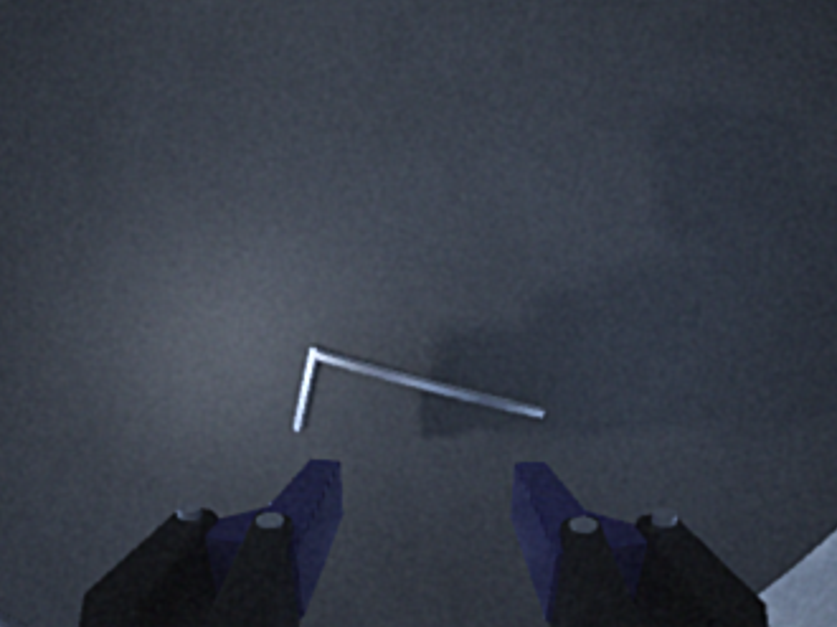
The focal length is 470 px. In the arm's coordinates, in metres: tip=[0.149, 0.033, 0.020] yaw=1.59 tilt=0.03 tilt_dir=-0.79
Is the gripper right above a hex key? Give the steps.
Hex key: at (396, 379)
Spot straight below the gripper: (430, 432)
Gap right in the image ≈ -0.011 m
Gap up in the image ≈ 0.018 m
Image right, in the arm's axes = (cos(yaw), sin(yaw)) = (cos(1.59), sin(1.59)) = (-0.019, 1.000)
Image up, in the arm's axes = (-sin(yaw), cos(yaw)) = (-1.000, -0.019)
Move = gap right × image right + gap up × image up = -0.011 × (-0.019, 1.000) + 0.018 × (-1.000, -0.019) = (-0.018, -0.011) m
New position = tip + move = (0.149, 0.033) + (-0.018, -0.011) = (0.131, 0.022) m
Distance to move = √((-0.018)² + (-0.011)²) = 0.021 m
Lined up (within 0.02 m)? 0.021 ≥ 0.02, so no
